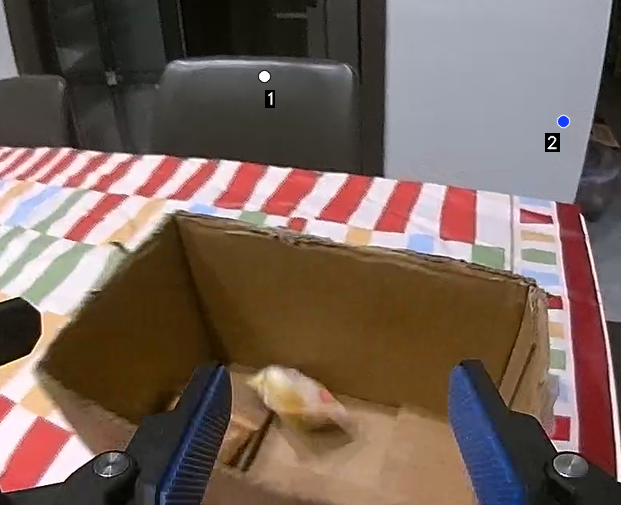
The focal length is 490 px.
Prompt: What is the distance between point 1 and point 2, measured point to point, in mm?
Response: That's roughly 897mm.

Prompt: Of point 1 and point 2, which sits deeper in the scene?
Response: Point 2 is farther.

